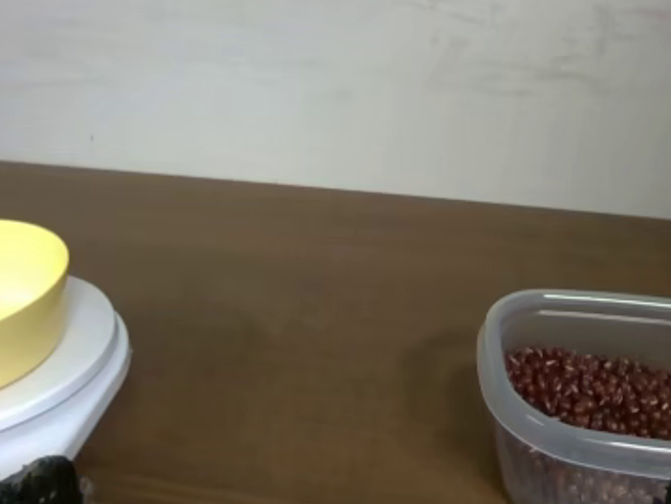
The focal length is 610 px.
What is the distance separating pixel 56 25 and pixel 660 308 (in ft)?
1.90

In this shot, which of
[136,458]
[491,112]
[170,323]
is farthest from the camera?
[491,112]

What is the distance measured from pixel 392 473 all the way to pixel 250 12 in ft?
1.42

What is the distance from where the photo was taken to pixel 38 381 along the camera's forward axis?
1.015 ft

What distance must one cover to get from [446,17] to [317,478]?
413 mm

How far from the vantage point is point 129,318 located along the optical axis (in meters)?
0.43

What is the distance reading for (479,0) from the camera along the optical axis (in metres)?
0.53

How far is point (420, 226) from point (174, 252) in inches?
8.63

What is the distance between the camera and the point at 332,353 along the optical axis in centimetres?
39.6

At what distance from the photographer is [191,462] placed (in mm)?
314

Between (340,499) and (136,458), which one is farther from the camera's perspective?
(136,458)

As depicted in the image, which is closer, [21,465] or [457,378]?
[21,465]

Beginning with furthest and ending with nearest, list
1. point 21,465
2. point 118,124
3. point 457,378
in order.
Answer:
point 118,124
point 457,378
point 21,465

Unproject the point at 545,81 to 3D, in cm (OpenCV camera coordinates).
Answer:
(19.4, -15.7, 54.9)

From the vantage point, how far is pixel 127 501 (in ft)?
0.96

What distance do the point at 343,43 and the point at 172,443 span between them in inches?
15.30

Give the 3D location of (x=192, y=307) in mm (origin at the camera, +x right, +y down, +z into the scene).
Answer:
(-101, 40, 441)

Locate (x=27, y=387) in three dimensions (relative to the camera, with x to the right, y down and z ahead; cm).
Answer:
(-15.2, 6.7, 30.6)

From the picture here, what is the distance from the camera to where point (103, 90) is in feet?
2.04

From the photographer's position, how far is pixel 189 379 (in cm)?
37.1

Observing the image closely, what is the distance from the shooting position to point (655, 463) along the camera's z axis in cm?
22.5

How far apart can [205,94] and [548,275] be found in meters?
0.37

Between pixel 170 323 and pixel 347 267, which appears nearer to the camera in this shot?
pixel 170 323
